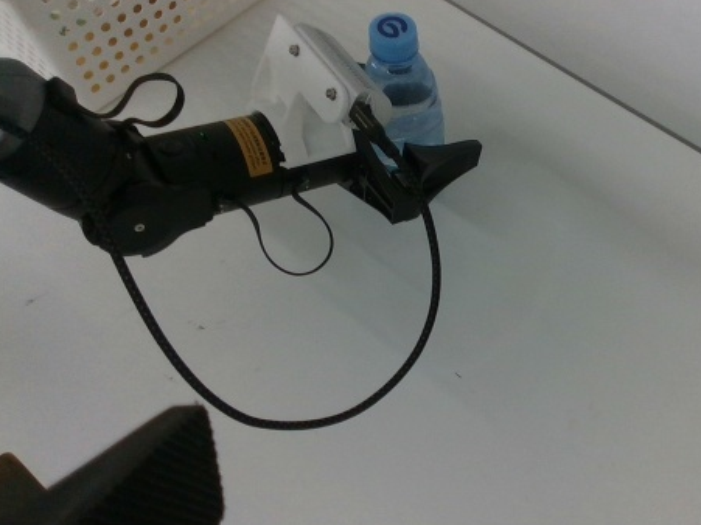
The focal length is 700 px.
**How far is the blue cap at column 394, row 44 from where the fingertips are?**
~37.0cm

